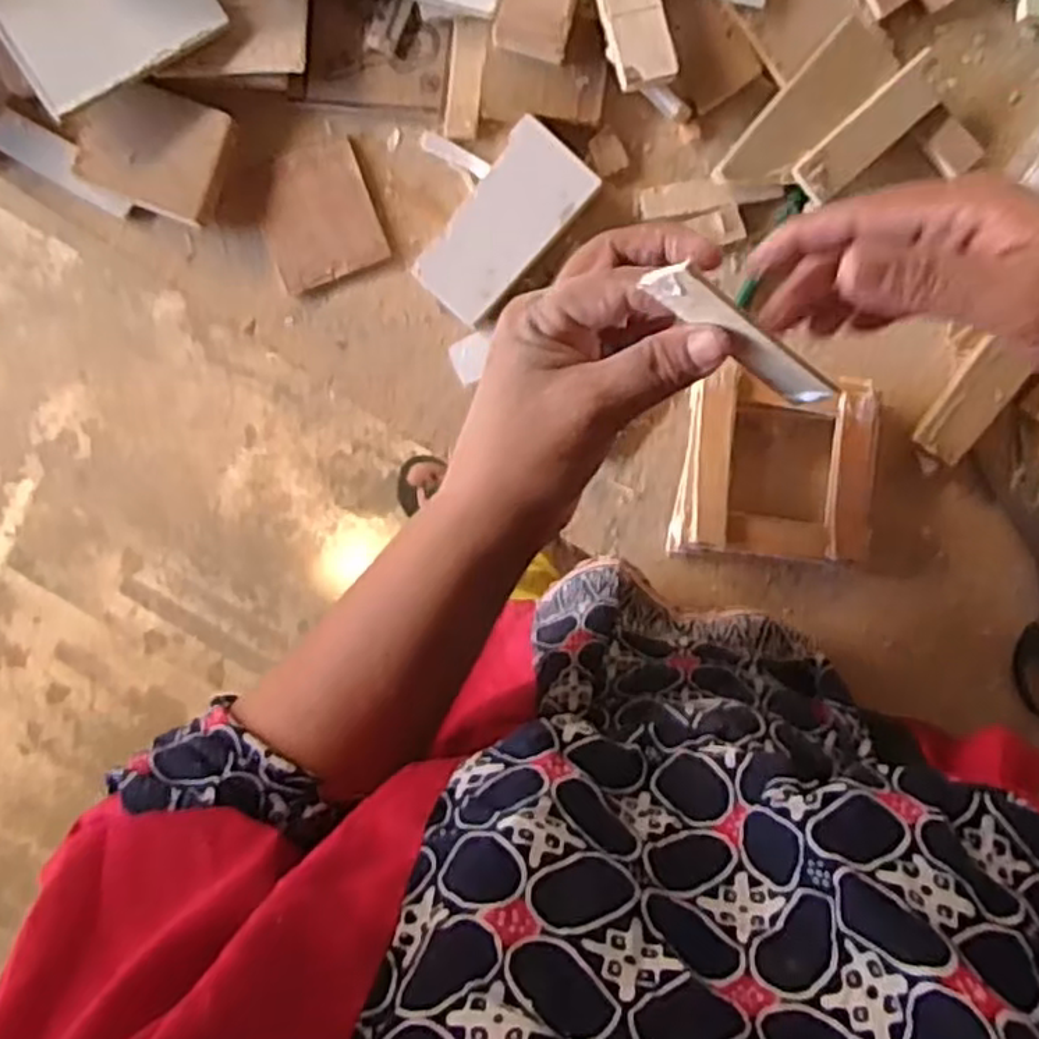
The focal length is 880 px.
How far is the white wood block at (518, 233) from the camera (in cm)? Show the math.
Edge pixels: (567, 146), (434, 298)
Actual span ≈ 10.8 cm
Span in the image = sqrt((567 - 434)^2 + (298 - 146)^2) = 202 px
Depth = focal length * actual span / span in the image = 880 * 10.8 / 202 = 47.0 cm
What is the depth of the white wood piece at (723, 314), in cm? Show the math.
Edge pixels: (656, 268), (822, 402)
Actual span ≈ 7.7 cm
Span in the image = sqrt((822 - 656)^2 + (402 - 268)^2) = 213 px
Depth = focal length * actual span / span in the image = 880 * 7.7 / 213 = 31.8 cm
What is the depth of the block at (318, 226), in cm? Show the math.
Edge pixels: (292, 150), (341, 281)
Actual span ≈ 7.7 cm
Span in the image = sqrt((341 - 292)^2 + (281 - 150)^2) = 140 px
Depth = focal length * actual span / span in the image = 880 * 7.7 / 140 = 48.4 cm
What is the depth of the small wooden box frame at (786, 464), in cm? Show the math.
Edge pixels: (682, 464), (876, 464)
Actual span ≈ 10.3 cm
Span in the image = 876 - 682 = 194 px
Depth = focal length * actual span / span in the image = 880 * 10.3 / 194 = 46.7 cm
